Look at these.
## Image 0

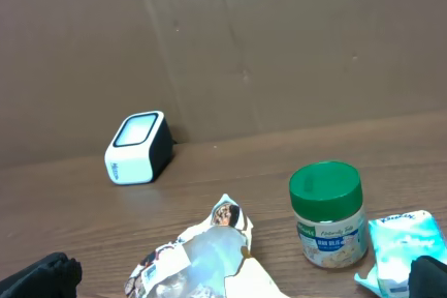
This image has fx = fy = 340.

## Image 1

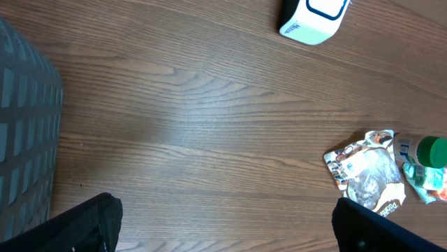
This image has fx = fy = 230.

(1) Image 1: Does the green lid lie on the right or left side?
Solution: Right
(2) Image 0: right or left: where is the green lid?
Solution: Right
